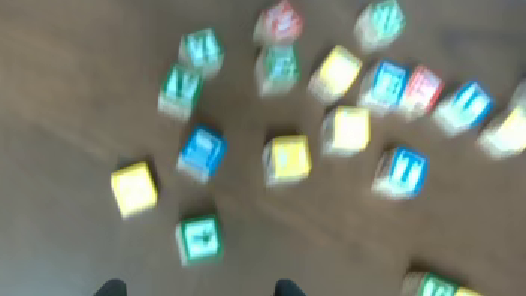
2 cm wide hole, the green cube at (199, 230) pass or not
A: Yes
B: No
B
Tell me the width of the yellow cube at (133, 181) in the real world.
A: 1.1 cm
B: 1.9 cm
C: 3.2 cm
C
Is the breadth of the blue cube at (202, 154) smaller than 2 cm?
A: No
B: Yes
A
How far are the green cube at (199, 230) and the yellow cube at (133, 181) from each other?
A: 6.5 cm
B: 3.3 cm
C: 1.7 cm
A
